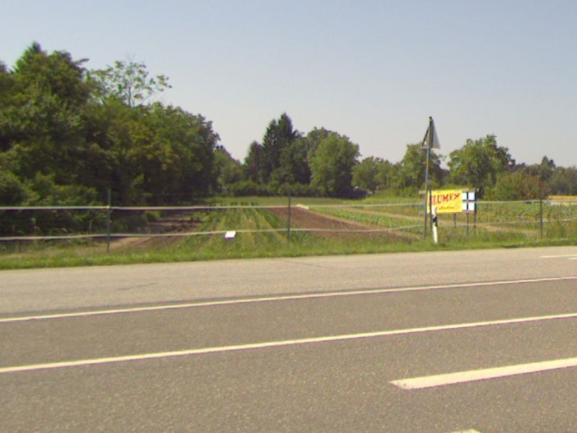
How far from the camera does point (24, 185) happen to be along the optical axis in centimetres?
4336

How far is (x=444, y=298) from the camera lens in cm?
931

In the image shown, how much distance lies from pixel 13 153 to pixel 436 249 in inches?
1368

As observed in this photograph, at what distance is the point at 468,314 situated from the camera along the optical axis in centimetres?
841

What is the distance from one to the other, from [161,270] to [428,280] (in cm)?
447

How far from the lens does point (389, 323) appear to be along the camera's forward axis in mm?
7926

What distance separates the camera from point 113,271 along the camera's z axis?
13.3m

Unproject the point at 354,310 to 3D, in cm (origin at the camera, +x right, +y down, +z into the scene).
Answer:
(72, 94, 866)

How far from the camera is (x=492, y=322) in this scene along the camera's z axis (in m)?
7.77

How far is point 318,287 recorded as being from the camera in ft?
33.5

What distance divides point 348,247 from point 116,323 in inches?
428

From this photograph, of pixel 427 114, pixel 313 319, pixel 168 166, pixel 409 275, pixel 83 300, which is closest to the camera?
pixel 313 319

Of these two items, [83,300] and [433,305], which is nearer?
[433,305]

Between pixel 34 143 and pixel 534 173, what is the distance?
4319 cm

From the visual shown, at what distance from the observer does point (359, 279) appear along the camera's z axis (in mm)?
11032

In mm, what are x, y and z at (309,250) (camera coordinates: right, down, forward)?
(508, 702, 17772)

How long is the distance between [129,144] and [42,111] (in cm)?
2023

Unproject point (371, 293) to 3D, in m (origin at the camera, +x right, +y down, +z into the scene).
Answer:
(0.99, 0.87, 9.67)

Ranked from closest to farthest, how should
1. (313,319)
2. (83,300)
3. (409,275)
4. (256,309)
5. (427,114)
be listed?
(313,319) → (256,309) → (83,300) → (409,275) → (427,114)

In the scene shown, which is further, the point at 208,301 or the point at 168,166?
the point at 168,166

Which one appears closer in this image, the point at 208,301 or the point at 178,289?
the point at 208,301

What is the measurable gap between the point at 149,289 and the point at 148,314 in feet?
6.27

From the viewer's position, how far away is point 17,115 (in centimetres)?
5552
